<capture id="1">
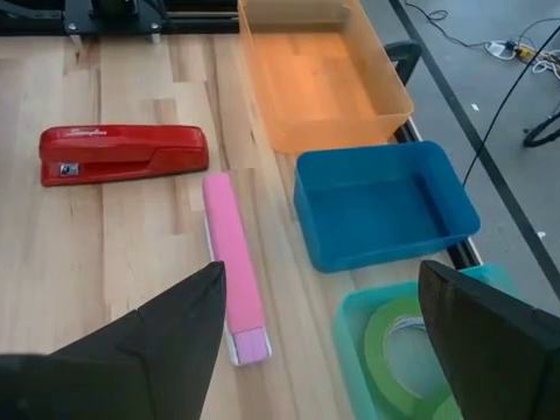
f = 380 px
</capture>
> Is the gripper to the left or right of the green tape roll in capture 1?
left
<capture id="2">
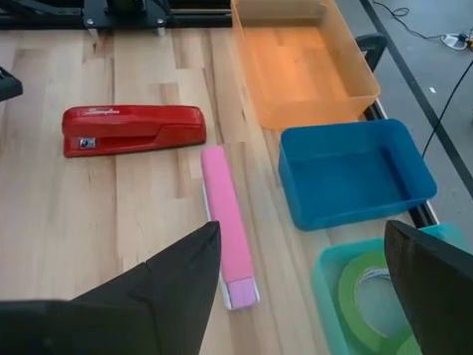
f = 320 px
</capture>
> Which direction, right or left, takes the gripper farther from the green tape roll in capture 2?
left
